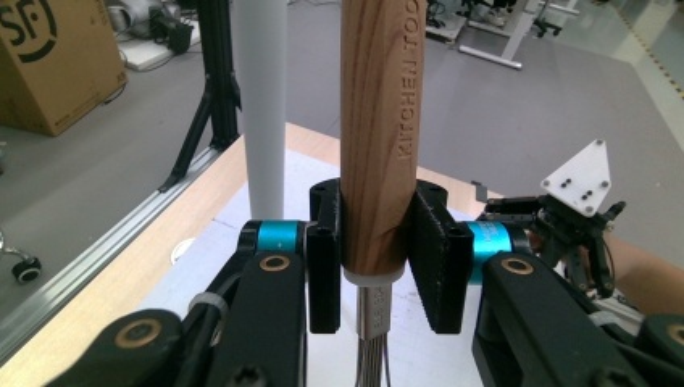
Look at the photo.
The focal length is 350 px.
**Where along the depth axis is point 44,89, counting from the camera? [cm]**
133.2 centimetres.

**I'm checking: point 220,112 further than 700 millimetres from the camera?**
Yes.

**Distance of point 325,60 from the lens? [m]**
2.259 metres.

